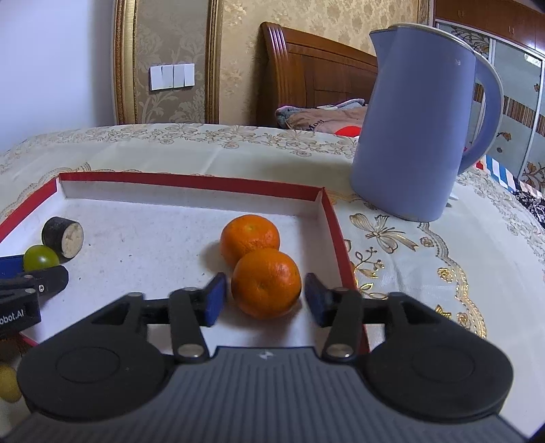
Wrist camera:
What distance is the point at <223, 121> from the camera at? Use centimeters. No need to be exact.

105 cm.

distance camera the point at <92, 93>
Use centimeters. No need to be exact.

68 cm.

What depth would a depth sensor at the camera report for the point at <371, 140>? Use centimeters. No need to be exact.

28 cm.

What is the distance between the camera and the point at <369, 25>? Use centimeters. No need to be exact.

132 cm.

